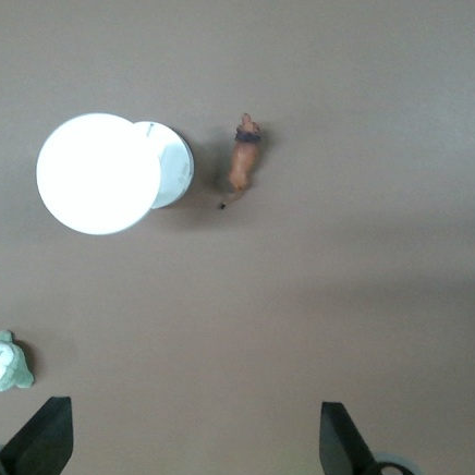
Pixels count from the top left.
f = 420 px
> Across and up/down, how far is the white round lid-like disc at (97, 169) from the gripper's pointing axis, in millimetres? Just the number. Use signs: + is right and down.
(-108, -132)
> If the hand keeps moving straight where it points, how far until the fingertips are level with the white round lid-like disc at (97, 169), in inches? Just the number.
9.6
